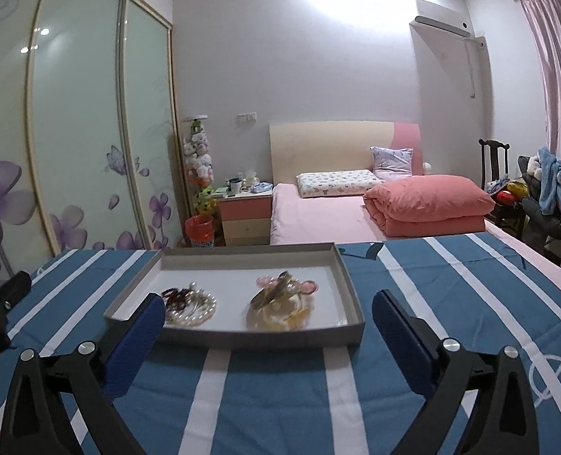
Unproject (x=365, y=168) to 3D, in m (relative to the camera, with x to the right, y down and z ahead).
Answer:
(0.786, -0.544, 2.175)

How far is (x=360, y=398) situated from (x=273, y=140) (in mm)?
2162

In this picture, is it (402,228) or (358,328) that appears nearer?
(358,328)

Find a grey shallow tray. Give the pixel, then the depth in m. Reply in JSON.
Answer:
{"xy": [353, 305], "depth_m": 0.295}

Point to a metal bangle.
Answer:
(272, 293)

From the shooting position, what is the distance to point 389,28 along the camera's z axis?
1728 millimetres

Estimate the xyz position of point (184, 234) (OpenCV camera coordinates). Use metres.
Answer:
(-0.928, 0.069, 2.289)

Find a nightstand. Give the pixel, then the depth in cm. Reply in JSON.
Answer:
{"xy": [247, 219], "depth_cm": 207.6}

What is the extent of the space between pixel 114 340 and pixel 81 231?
1313mm

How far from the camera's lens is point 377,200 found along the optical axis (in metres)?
1.364

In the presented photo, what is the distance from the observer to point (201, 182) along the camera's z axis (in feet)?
6.967

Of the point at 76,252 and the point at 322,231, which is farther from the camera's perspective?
the point at 322,231

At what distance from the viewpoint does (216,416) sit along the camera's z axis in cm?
17.7

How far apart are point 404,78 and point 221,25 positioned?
185.9cm

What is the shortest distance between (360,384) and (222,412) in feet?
0.444

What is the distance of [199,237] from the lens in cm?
202.3

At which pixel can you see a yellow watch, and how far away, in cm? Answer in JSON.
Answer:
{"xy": [284, 317], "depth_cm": 27.9}

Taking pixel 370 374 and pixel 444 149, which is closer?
pixel 370 374

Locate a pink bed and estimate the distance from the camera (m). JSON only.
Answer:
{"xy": [330, 214], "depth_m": 1.509}

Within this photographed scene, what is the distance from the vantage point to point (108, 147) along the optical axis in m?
1.193

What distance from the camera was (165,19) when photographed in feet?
5.104

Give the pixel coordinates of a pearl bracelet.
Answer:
(193, 311)

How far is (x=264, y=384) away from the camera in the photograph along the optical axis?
21.4cm
